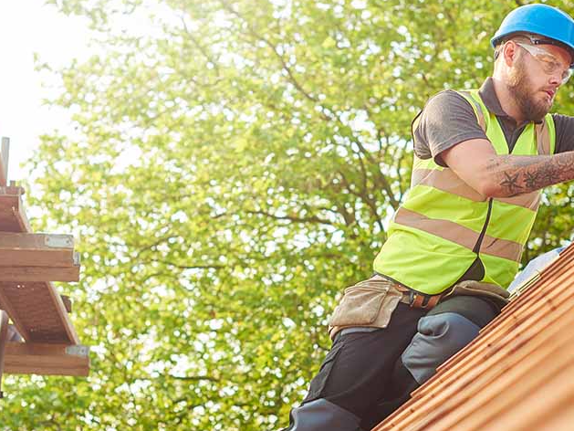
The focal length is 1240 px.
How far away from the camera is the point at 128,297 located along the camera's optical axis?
17.1 m

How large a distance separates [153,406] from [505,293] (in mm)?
13590

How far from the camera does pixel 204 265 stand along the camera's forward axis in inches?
668

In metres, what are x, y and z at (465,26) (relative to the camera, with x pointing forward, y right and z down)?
(14.70, 2.13, -2.26)

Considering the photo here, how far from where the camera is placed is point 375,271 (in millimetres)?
3852

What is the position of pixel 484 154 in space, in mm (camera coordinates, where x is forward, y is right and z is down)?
(3469, 555, -171)

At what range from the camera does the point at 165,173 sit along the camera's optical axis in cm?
1717

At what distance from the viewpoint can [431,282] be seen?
143 inches

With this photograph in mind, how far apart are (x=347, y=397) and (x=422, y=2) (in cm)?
1299

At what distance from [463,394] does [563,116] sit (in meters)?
2.50

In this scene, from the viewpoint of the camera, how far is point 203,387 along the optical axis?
661 inches

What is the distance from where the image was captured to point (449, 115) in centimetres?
358

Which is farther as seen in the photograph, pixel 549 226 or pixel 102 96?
pixel 102 96

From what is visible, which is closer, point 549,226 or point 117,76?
point 549,226

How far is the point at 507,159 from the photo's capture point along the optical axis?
11.4 ft

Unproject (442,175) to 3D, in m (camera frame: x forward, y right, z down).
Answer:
(3.67, 0.46, -0.12)

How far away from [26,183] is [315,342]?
4.90 m

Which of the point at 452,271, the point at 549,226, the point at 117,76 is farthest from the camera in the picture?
the point at 117,76

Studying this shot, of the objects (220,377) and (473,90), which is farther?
(220,377)

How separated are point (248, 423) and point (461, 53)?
565cm

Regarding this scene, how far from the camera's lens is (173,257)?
1698 centimetres

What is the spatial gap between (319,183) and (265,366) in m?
2.48

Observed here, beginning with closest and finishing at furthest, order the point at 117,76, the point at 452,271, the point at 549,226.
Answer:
the point at 452,271 < the point at 549,226 < the point at 117,76
